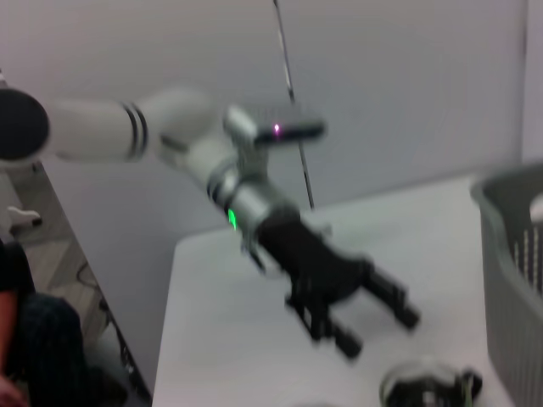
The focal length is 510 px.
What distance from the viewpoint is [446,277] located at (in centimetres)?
62.1

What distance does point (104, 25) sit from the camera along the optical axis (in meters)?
0.69

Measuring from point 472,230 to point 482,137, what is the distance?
8.13 inches

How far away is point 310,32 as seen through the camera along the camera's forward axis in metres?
0.72

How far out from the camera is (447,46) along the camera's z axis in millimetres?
750

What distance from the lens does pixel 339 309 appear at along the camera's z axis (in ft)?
2.00

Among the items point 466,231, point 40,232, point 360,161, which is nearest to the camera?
point 466,231

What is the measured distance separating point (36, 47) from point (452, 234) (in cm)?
60.9

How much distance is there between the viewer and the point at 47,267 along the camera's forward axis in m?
2.25

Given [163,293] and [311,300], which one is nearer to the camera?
[311,300]

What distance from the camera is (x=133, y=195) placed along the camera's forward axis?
31.79 inches

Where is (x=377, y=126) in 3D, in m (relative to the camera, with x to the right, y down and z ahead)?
(0.156, -0.124, 0.800)

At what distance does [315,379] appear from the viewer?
52.6cm

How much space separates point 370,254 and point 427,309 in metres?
0.13

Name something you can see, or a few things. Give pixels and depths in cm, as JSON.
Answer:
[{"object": "teacup", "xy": [429, 387], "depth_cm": 45.1}]

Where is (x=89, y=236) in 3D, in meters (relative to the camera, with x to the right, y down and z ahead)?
(-0.304, 0.050, 0.838)

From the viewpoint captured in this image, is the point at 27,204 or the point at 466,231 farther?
the point at 27,204

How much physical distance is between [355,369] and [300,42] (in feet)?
1.46
